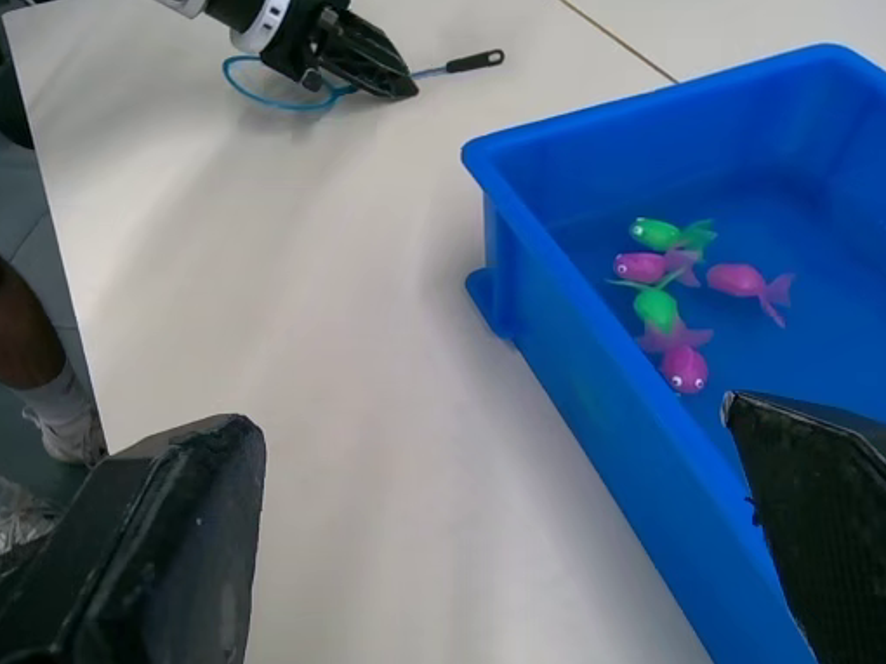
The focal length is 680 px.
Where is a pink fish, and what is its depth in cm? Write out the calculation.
Location: (735, 278)
Edge pixels: (709, 285), (789, 301)
Size in the image = √((789 - 709)² + (301 - 285)²) = 82 px
Actual size ≈ 3.7 cm
Depth = focal length · actual size / size in the image = 680 · 3.7 / 82 = 30.7 cm
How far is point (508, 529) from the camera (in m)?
0.272
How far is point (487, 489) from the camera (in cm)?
28.4
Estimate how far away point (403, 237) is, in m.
0.383
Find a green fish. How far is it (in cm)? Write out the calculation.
Location: (659, 235)
Edge pixels: (631, 234), (716, 236)
Size in the image = √((716 - 631)² + (236 - 234)²) = 85 px
Actual size ≈ 4.1 cm
Depth = focal length · actual size / size in the image = 680 · 4.1 / 85 = 32.8 cm
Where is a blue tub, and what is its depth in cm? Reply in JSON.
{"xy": [833, 178], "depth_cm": 33.1}
